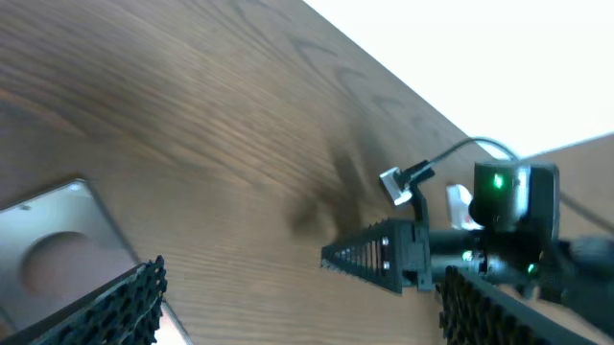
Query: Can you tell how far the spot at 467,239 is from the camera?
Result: 11.9in.
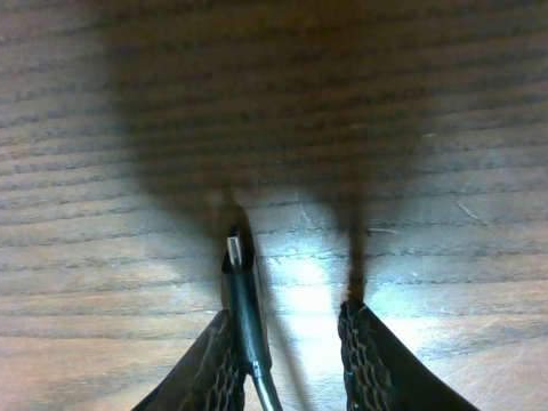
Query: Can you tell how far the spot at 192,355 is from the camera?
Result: 2.9in.
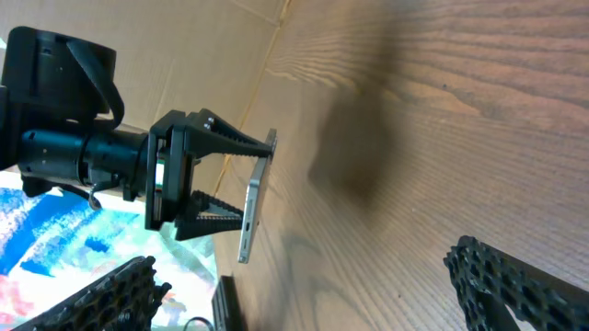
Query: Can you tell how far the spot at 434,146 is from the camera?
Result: 9.2in.
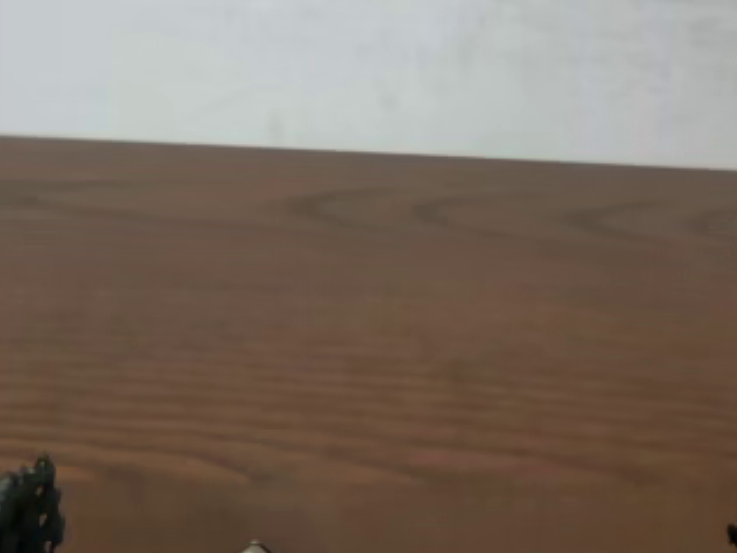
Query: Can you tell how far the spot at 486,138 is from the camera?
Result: 23.8in.
